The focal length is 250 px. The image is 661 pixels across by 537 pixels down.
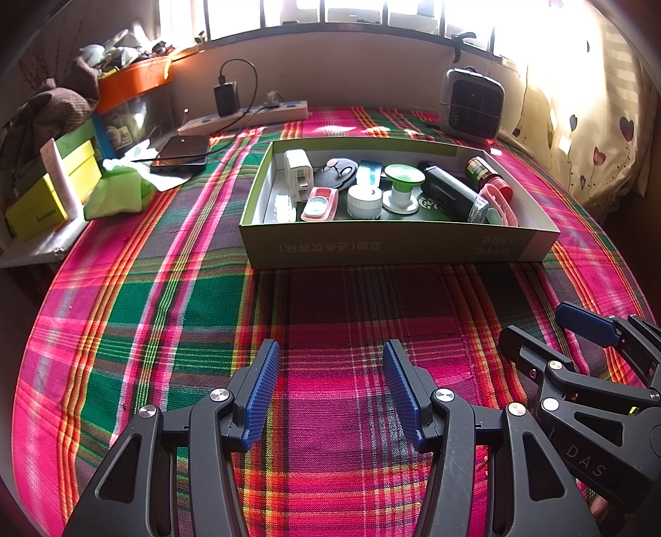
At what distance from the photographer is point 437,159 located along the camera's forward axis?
24.1 centimetres

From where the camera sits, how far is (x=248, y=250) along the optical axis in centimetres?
14.5

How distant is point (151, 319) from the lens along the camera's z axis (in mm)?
138

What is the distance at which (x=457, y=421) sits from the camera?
6.0 centimetres

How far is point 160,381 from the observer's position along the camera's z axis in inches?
4.41

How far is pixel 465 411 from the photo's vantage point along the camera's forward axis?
0.209 ft

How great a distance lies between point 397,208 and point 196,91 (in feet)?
2.04

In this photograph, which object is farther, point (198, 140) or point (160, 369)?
point (198, 140)

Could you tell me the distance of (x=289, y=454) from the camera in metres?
0.09

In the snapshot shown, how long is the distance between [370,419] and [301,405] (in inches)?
1.29

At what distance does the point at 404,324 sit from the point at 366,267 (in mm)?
46

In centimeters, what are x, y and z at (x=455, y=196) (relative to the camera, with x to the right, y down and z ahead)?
(10.2, -6.8, 18.1)

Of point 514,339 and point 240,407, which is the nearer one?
point 240,407

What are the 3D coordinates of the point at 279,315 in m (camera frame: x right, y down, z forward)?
(-0.028, 0.019, 0.141)

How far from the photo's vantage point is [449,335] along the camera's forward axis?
0.428 ft

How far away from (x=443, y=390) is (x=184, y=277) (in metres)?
0.17

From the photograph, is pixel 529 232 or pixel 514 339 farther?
pixel 529 232

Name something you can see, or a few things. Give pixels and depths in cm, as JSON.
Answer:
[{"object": "shallow box", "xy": [393, 248], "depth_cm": 15.0}, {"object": "glossy white plastic jar", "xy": [364, 201], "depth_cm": 17.6}]
